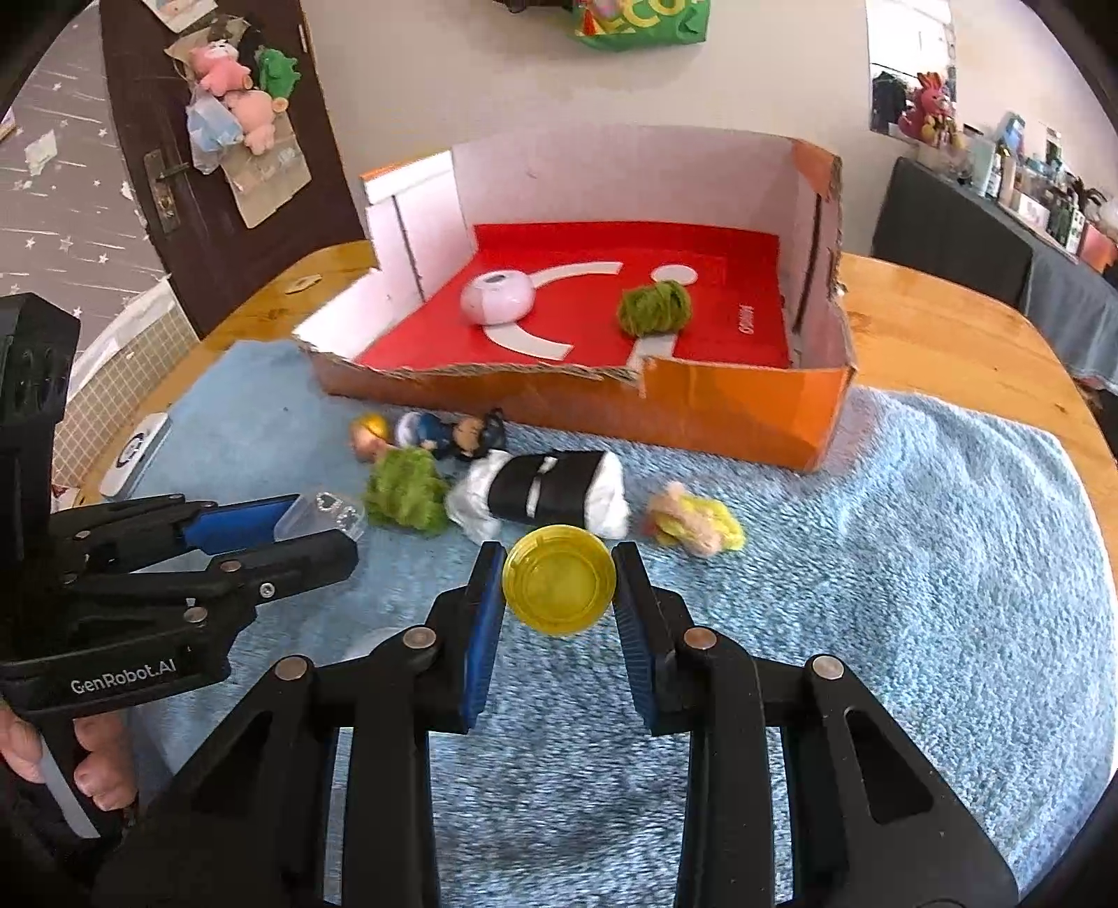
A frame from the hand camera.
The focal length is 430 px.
If the pink oval gadget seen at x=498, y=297 gets picked up only if it is not farther from the camera than the yellow lid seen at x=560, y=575, does the pink oval gadget get picked up? Answer: No
A rangefinder aimed at the yellow lid accidentally measured the pink oval gadget instead. Is the resulting reading for the yellow lid too high or too low? Answer: Too high
